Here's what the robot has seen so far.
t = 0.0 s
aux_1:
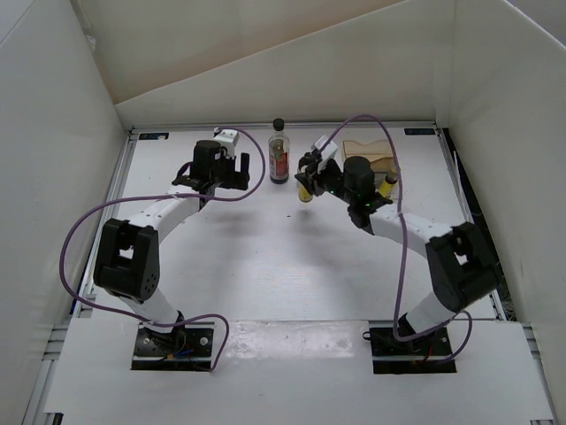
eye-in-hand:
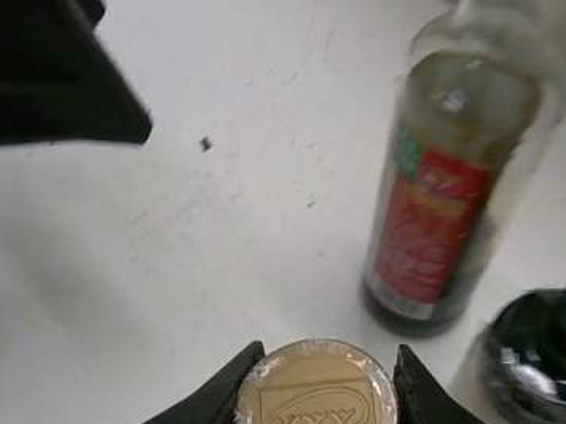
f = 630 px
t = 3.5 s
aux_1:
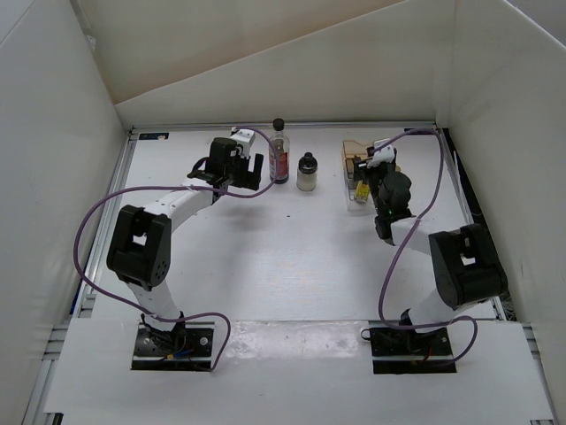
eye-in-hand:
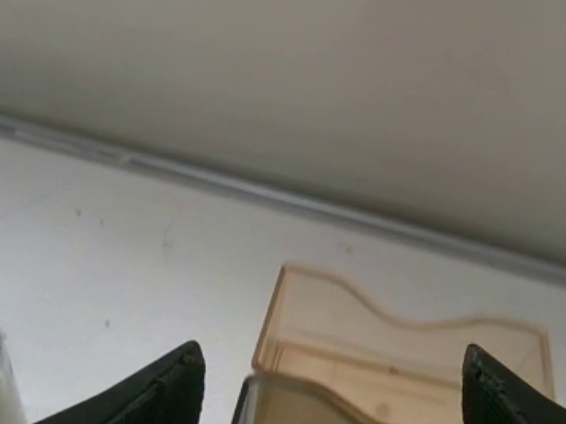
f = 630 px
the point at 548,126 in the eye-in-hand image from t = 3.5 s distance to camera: 469 mm
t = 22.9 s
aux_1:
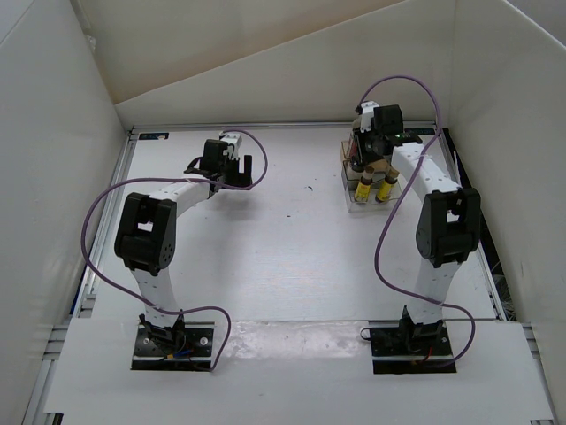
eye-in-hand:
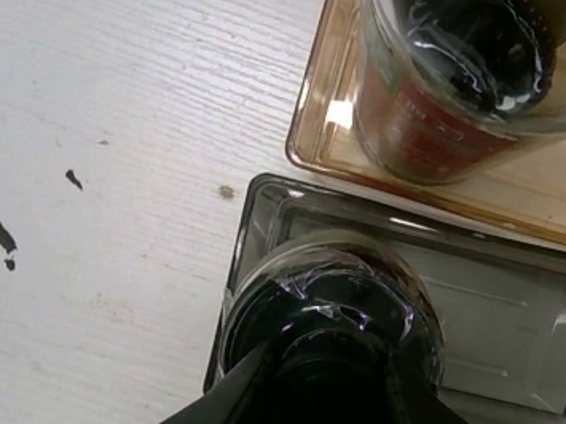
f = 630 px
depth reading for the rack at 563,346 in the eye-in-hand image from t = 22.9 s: 260 mm
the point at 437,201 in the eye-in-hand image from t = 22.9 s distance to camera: 218 mm
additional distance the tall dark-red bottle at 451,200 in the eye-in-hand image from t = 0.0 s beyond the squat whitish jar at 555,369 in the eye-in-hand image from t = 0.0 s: 32 mm
